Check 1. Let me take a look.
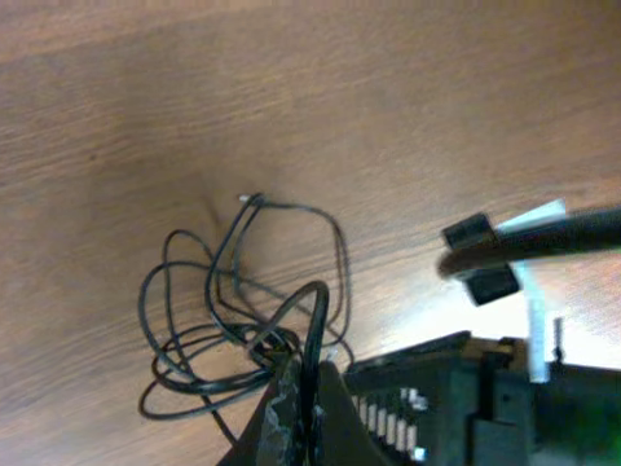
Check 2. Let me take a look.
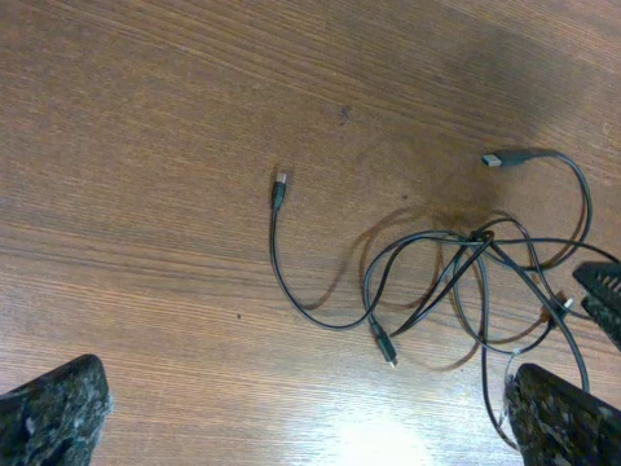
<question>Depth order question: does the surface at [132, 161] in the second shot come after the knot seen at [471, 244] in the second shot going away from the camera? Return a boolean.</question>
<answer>False</answer>
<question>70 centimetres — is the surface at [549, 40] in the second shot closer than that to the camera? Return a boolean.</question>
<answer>True</answer>
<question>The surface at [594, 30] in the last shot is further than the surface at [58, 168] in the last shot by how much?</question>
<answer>That's about 9.8 centimetres.</answer>
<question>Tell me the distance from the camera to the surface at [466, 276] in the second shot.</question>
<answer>Close to 37.6 centimetres.</answer>
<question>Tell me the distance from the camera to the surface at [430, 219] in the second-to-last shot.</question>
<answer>41.5 centimetres, roughly.</answer>
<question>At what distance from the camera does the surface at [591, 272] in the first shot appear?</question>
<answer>Its depth is about 44.9 centimetres.</answer>
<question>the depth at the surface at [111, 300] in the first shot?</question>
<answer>The surface at [111, 300] in the first shot sits about 35.8 centimetres away.</answer>
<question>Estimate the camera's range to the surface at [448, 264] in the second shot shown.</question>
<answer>About 37.1 centimetres from the camera.</answer>
